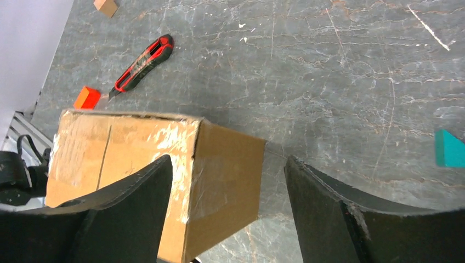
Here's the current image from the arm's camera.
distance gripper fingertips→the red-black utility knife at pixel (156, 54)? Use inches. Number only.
13.1

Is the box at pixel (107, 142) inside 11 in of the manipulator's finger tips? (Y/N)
Y

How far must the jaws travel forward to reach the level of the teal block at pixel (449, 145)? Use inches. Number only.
1.9

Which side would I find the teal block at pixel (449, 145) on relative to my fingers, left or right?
right

